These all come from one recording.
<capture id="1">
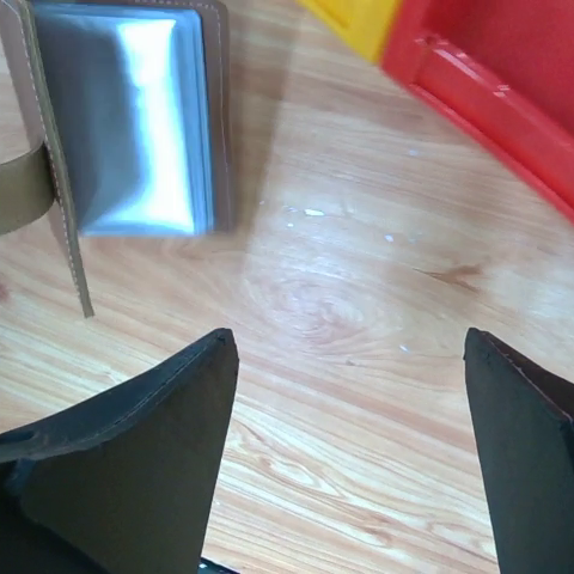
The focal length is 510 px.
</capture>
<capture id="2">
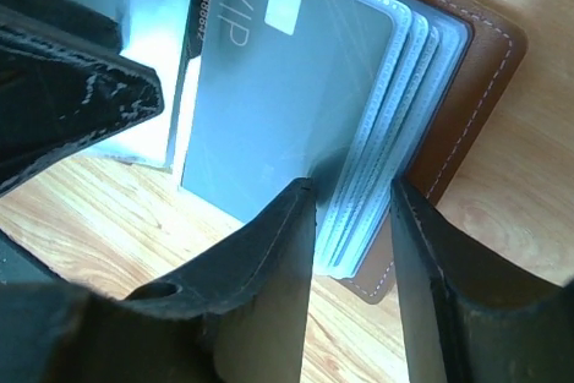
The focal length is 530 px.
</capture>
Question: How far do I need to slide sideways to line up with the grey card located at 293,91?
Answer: left by 0.011 metres

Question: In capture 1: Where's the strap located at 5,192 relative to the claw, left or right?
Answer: left

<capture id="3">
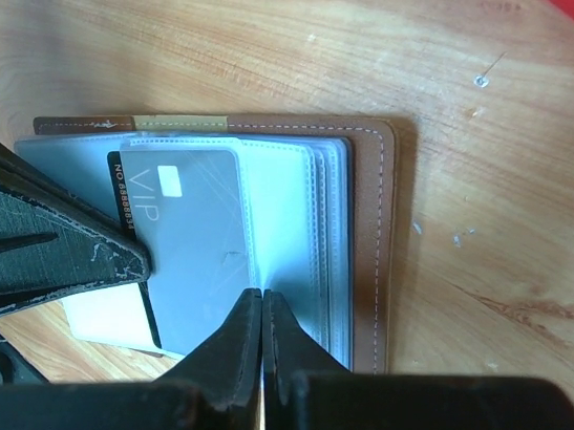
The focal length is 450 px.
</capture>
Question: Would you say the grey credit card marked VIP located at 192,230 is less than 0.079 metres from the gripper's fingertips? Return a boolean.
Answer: true

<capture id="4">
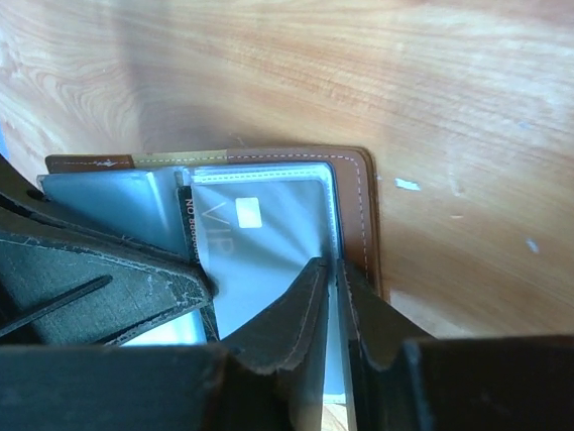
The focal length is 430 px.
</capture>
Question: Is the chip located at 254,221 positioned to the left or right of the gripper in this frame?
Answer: left

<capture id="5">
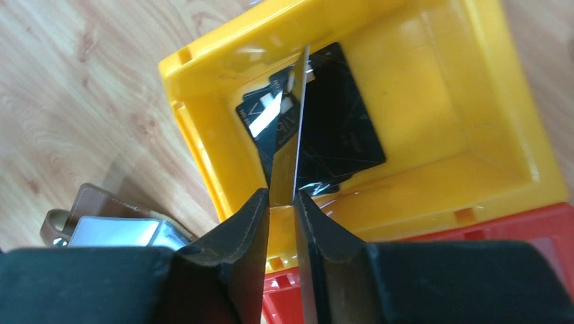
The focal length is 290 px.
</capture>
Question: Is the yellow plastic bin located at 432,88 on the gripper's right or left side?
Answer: right

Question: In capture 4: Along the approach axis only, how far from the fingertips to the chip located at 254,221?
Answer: around 0.016 metres

